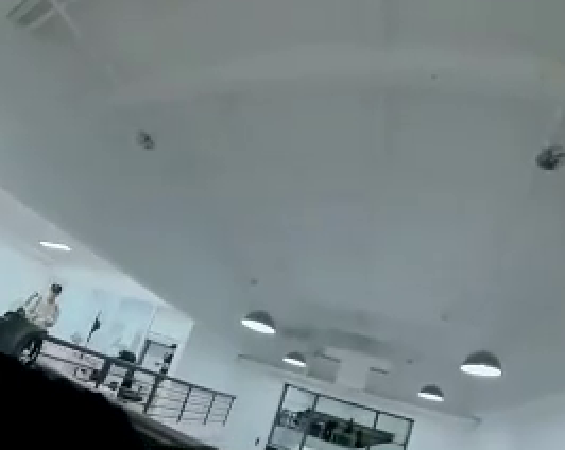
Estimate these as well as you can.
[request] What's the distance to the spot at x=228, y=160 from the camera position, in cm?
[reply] 349.1 cm
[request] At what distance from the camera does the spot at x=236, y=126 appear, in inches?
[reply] 123.2 in
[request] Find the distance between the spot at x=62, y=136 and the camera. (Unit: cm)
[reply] 269.0 cm
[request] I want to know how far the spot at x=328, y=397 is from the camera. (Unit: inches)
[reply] 261.7 in
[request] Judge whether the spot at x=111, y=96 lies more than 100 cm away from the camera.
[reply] yes
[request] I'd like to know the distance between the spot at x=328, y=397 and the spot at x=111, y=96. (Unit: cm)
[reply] 698.7 cm
